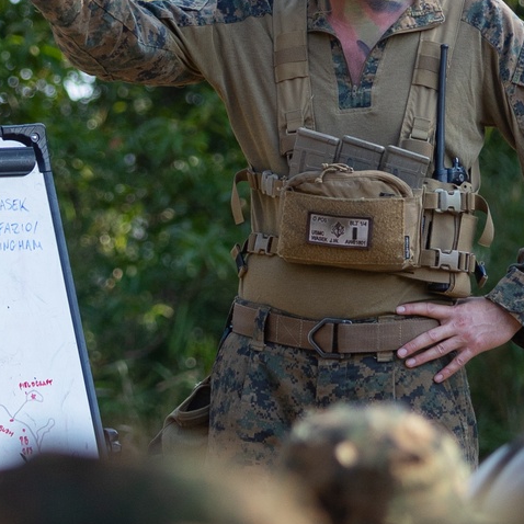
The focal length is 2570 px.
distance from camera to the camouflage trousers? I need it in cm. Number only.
371
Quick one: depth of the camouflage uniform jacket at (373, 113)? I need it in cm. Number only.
375
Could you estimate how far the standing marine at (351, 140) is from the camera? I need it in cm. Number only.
372
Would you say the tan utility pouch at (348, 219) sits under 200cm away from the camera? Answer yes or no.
No.
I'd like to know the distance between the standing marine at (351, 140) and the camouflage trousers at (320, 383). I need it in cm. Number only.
35
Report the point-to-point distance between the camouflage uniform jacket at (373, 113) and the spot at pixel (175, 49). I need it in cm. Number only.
32
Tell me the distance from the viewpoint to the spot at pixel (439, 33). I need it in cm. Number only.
377
